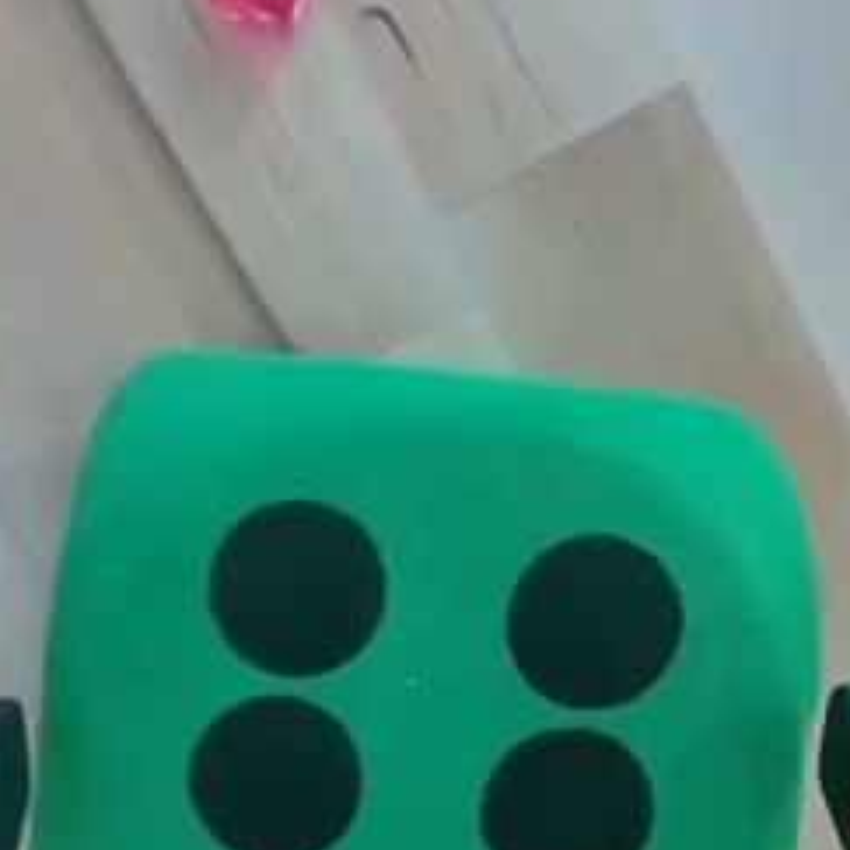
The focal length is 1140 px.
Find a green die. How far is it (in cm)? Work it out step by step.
Location: (431, 645)
Edge pixels: (45, 710), (800, 791)
Size in pixels = √((800 − 45)² + (791 − 710)²) = 759 px
Real size ≈ 7.3 cm
Distance = focal length × real size / size in pixels = 1140 × 7.3 / 759 = 11.0 cm
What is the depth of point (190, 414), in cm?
10.7
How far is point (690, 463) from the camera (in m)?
0.106
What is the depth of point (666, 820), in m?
0.109
